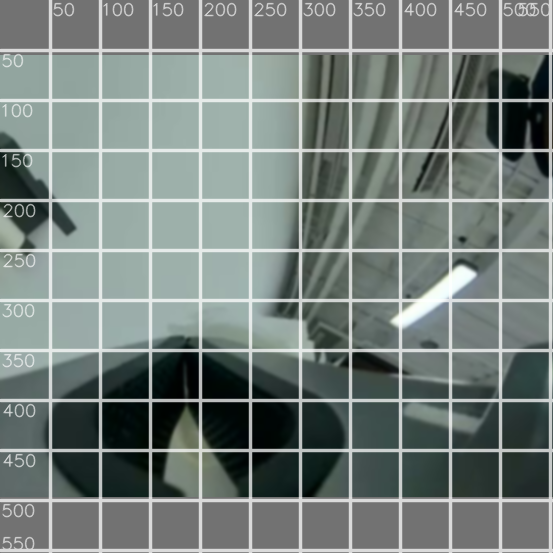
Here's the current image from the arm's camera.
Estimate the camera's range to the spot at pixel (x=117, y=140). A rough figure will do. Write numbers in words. thirty-nine centimetres
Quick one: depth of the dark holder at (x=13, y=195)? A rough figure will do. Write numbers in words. twenty-four centimetres
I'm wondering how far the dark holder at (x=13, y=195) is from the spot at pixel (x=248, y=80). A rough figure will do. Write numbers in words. eighty-four centimetres
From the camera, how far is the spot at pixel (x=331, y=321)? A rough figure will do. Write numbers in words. four hundred sixty-seven centimetres
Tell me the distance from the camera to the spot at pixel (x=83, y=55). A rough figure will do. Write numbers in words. twenty-two centimetres
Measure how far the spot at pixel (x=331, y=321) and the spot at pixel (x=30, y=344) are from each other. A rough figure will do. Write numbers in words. four hundred fifty-seven centimetres
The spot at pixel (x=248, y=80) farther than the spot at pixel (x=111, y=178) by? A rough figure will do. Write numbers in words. twenty-nine centimetres
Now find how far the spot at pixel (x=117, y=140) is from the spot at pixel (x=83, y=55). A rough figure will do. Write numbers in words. nineteen centimetres
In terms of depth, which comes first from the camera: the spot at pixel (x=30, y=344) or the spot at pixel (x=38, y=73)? the spot at pixel (x=38, y=73)
